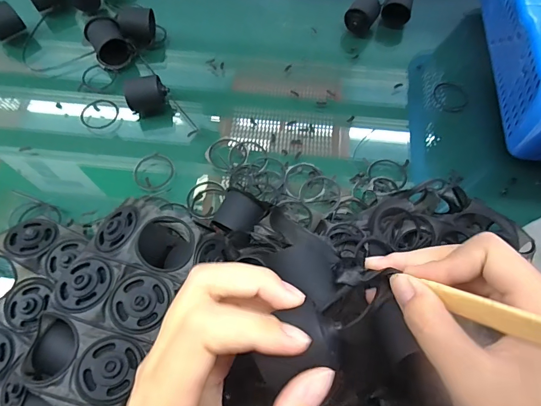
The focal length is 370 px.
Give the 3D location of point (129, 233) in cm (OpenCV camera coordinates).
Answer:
(-8.4, 1.8, 22.5)

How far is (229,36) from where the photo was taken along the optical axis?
73.3cm

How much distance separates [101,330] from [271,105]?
0.655 meters

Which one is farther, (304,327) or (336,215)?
(336,215)

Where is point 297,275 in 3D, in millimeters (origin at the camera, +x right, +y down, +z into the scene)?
(14, 37, 188)

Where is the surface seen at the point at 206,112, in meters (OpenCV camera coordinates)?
(-0.137, -0.194, 0.792)

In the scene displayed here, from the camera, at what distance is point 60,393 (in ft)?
0.617

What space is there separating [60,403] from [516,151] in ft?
1.231

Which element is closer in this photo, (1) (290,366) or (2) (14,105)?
(1) (290,366)

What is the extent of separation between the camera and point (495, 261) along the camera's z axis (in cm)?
15.3

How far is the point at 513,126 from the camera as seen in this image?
312 millimetres

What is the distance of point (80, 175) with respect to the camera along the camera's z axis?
1062mm

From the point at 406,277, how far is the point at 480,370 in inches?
1.86

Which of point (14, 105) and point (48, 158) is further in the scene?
point (48, 158)

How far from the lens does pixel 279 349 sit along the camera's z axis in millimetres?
137

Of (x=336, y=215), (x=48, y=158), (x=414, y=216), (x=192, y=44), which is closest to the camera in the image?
(x=414, y=216)

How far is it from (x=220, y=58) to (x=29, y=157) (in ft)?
1.928

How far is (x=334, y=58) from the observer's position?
2.429 ft

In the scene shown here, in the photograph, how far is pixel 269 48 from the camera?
0.750 meters

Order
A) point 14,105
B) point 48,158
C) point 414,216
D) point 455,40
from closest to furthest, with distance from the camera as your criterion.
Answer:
point 414,216
point 455,40
point 14,105
point 48,158

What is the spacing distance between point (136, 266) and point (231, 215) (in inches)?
3.23

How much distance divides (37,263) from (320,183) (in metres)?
0.222

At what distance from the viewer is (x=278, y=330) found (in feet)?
0.454
